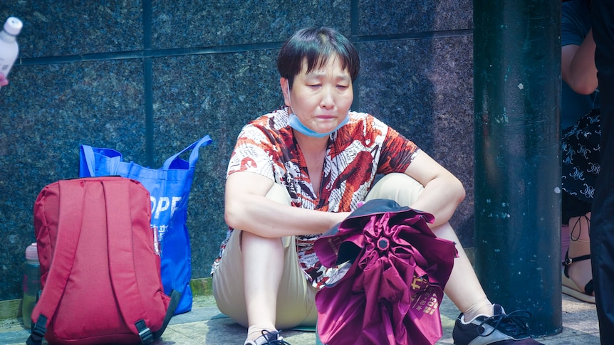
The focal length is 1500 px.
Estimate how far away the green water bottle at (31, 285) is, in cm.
639.1
